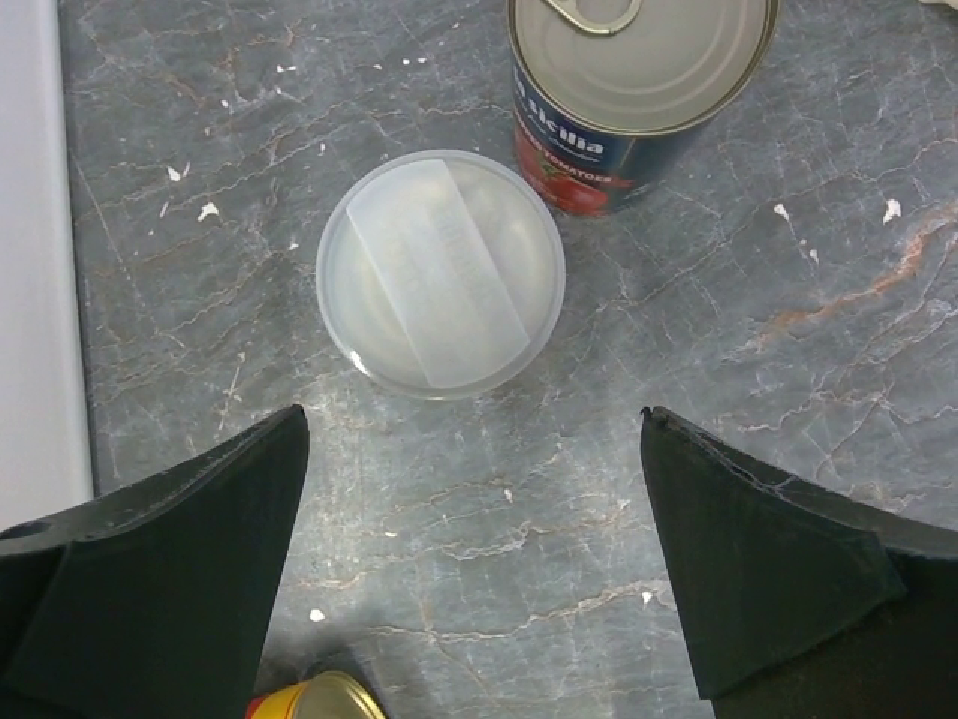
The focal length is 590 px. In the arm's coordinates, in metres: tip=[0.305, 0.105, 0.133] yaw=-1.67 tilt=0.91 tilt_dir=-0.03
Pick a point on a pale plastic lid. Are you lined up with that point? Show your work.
Pale plastic lid: at (440, 261)
Going straight down, the gripper lands at: (497, 402)
Offset right in the picture ≈ -0.008 m
Offset up in the picture ≈ 0.042 m
Picture right, in the arm's axes = (cos(yaw), sin(yaw)) = (cos(-1.67), sin(-1.67)) = (-0.099, -0.995)
Picture up, in the arm's axes = (-sin(yaw), cos(yaw)) = (0.995, -0.099)
Move = offset right · picture right + offset up · picture up = -0.008 · (-0.099, -0.995) + 0.042 · (0.995, -0.099) = (0.043, 0.004) m
Goal = tip + move = (0.305, 0.105) + (0.043, 0.004) = (0.348, 0.109) m
Length of the move = √(0.043² + 0.004²) = 0.043 m
Lined up (within 0.02 m)? 0.043 ≥ 0.02, so no
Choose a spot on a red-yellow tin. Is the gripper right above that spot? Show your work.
Red-yellow tin: at (334, 695)
Going straight down, the gripper lands at: (497, 402)
Offset right in the picture ≈ -0.071 m
Offset up in the picture ≈ -0.129 m
Picture right, in the arm's axes = (cos(yaw), sin(yaw)) = (cos(-1.67), sin(-1.67)) = (-0.099, -0.995)
Picture up, in the arm's axes = (-sin(yaw), cos(yaw)) = (0.995, -0.099)
Move = offset right · picture right + offset up · picture up = -0.071 · (-0.099, -0.995) + (-0.129) · (0.995, -0.099) = (-0.121, 0.083) m
Goal = tip + move = (0.305, 0.105) + (-0.121, 0.083) = (0.184, 0.188) m
Length of the move = √((-0.121)² + 0.083²) = 0.147 m
Lined up (within 0.02 m)? 0.147 ≥ 0.02, so no
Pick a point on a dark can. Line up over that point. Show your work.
Dark can: at (620, 81)
Going straight down, the gripper lands at: (497, 402)
Offset right in the picture ≈ 0.041 m
Offset up in the picture ≈ 0.096 m
Picture right, in the arm's axes = (cos(yaw), sin(yaw)) = (cos(-1.67), sin(-1.67)) = (-0.099, -0.995)
Picture up, in the arm's axes = (-sin(yaw), cos(yaw)) = (0.995, -0.099)
Move = offset right · picture right + offset up · picture up = 0.041 · (-0.099, -0.995) + 0.096 · (0.995, -0.099) = (0.091, -0.050) m
Goal = tip + move = (0.305, 0.105) + (0.091, -0.050) = (0.396, 0.055) m
Length of the move = √(0.091² + (-0.050)²) = 0.104 m
Lined up before moving (within 0.02 m)? 0.104 ≥ 0.02, so no
